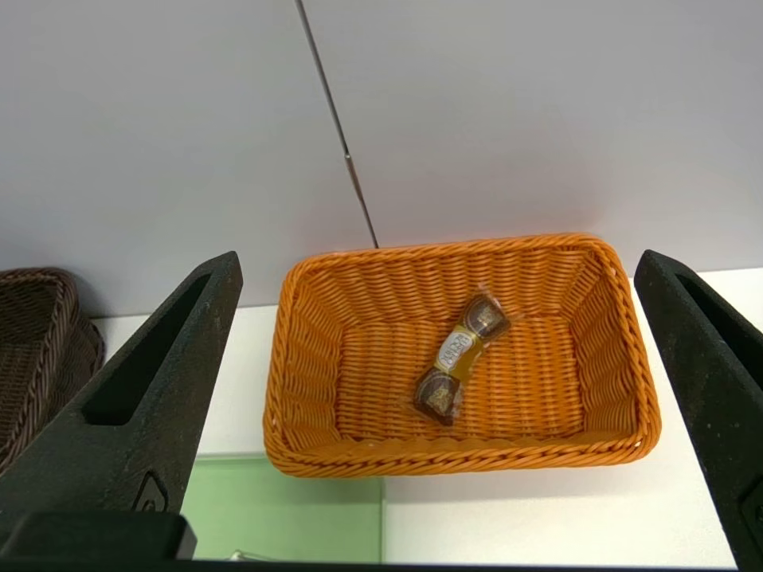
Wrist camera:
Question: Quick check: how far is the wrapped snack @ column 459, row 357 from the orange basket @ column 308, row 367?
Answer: 5.3 in.

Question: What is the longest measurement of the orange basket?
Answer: 11.6 in.

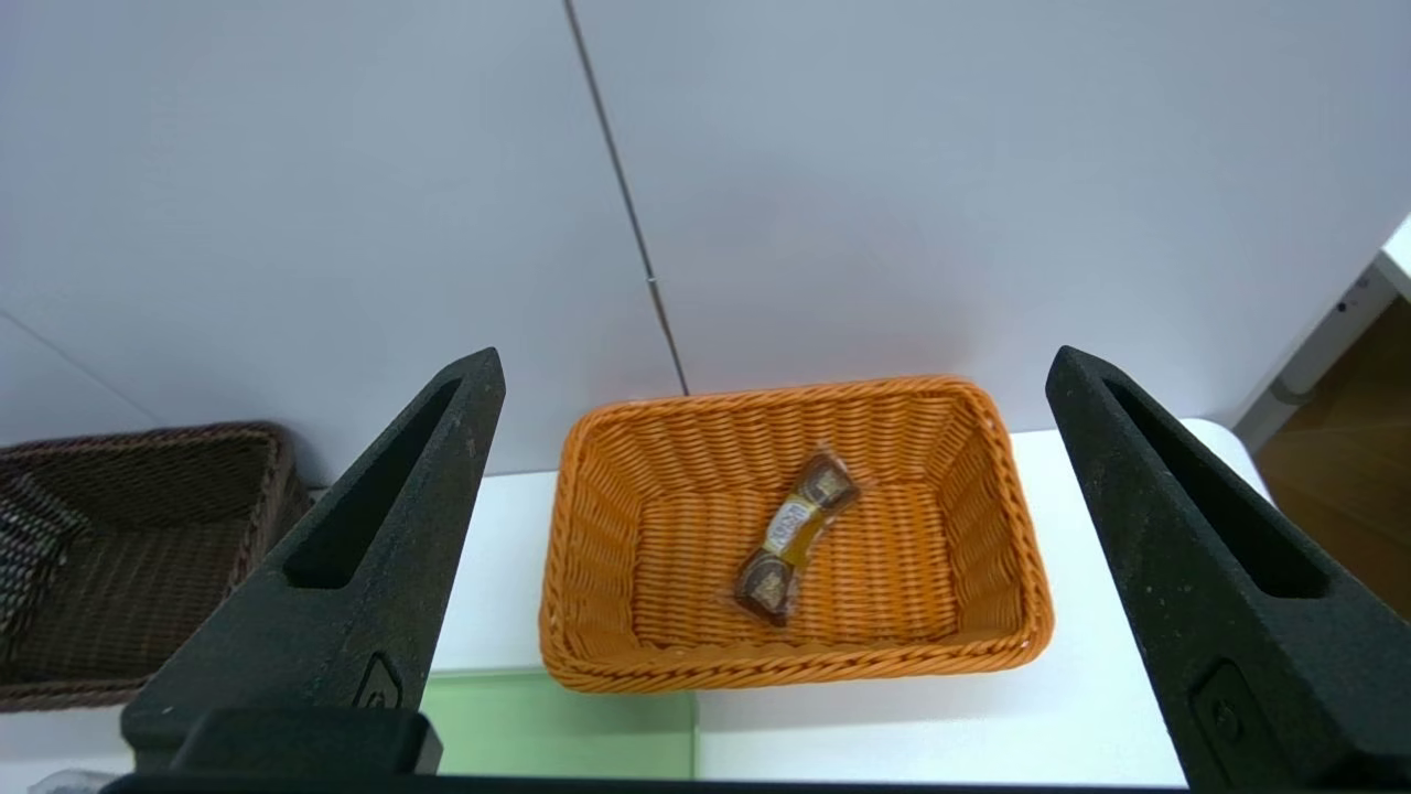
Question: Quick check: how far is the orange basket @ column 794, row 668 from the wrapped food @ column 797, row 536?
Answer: 4.0 in.

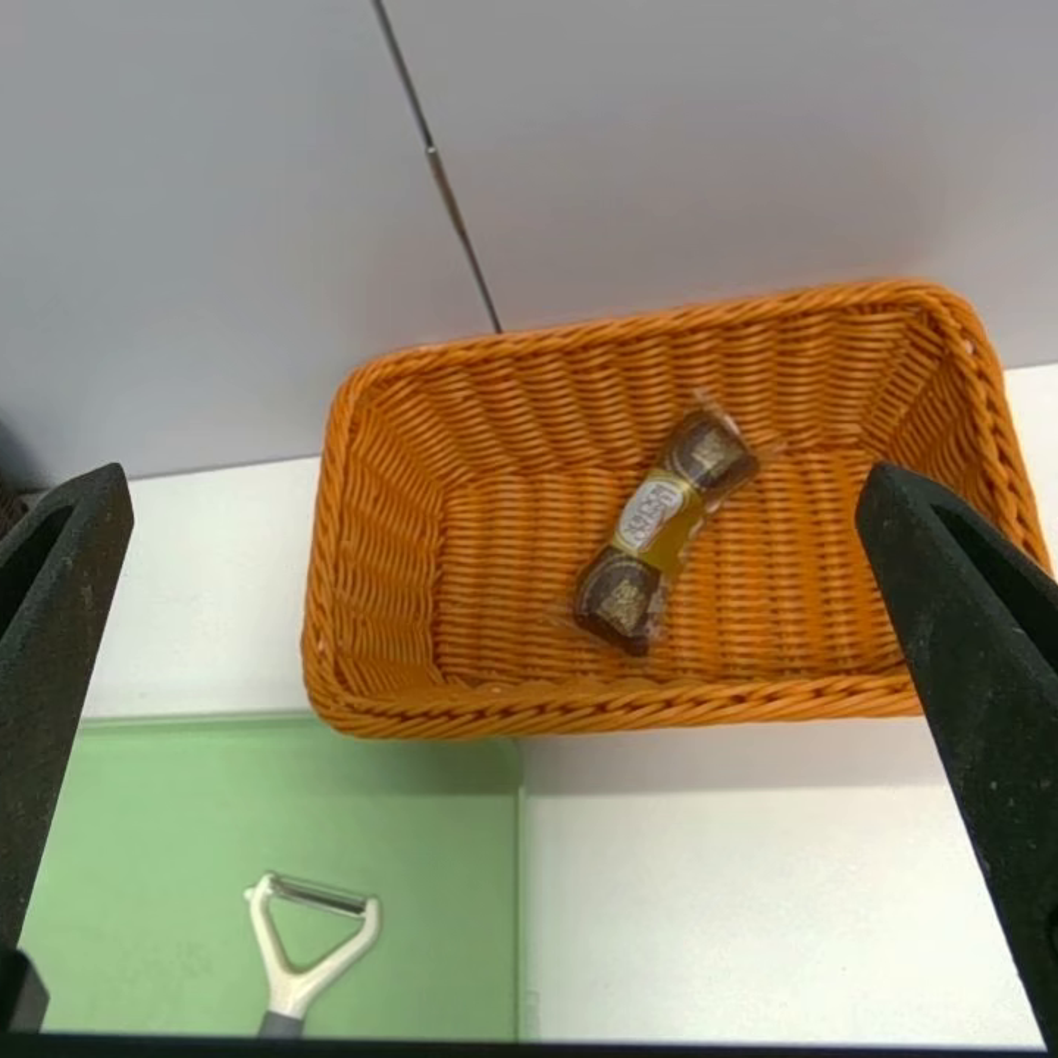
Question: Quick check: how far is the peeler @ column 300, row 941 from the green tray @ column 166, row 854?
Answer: 3.5 in.

